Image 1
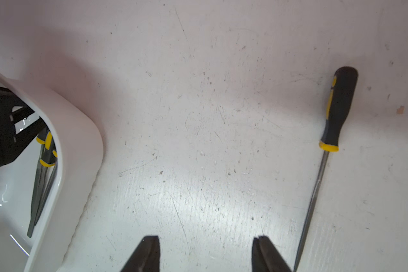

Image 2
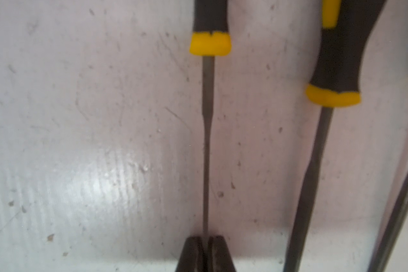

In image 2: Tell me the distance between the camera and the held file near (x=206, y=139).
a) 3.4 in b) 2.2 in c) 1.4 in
a
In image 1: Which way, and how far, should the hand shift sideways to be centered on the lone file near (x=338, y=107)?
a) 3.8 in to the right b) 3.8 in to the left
a
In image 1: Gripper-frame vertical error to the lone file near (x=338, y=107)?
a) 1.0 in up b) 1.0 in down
a
